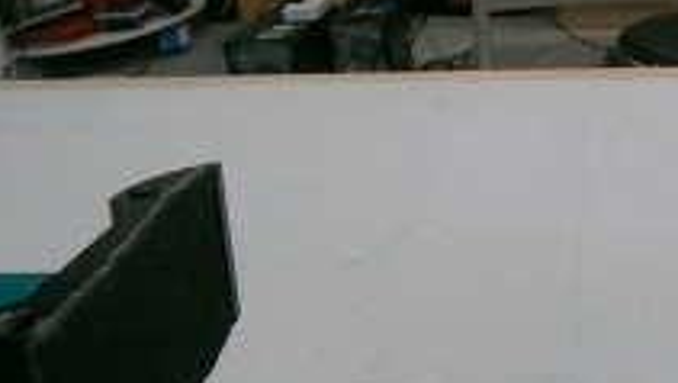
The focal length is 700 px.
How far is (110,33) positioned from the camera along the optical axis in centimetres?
292.4

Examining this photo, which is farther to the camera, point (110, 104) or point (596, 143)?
point (110, 104)

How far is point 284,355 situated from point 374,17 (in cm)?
168.1

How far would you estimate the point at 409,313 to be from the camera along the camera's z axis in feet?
0.800

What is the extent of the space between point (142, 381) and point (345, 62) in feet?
5.988

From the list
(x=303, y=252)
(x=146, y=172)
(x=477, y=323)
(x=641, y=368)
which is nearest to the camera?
(x=641, y=368)

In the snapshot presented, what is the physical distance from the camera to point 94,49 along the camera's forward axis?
309.7 cm

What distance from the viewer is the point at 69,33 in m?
2.906

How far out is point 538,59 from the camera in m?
2.395

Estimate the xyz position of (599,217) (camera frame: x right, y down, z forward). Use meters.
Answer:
(0.107, 0.011, 0.275)

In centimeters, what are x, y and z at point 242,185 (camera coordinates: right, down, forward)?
(-4.5, -0.3, 35.6)

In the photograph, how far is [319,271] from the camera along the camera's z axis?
0.276 meters

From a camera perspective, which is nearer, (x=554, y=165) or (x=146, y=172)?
(x=554, y=165)

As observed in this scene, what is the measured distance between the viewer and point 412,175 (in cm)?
33.5

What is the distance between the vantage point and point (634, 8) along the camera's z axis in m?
2.397

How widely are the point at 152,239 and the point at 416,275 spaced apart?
192 mm

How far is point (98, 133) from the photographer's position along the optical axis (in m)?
0.450

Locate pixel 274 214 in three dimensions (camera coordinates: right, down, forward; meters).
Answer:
(-0.027, 0.010, 0.324)

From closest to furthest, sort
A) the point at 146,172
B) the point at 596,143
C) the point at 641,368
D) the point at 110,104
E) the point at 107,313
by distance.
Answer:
the point at 107,313 < the point at 641,368 < the point at 596,143 < the point at 146,172 < the point at 110,104

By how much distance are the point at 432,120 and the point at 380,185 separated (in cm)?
7.4

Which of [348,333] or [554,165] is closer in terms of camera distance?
[348,333]

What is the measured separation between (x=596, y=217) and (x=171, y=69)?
8.852 ft

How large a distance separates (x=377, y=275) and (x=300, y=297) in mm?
29
